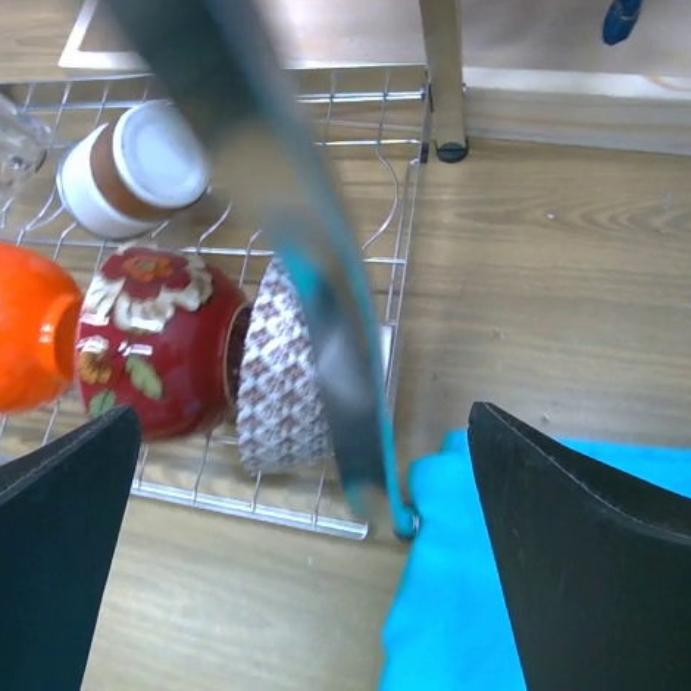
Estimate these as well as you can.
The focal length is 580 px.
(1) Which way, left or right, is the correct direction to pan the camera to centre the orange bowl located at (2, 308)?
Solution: left
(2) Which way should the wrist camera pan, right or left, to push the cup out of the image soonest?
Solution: right
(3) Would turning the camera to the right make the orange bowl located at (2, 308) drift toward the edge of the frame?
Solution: yes
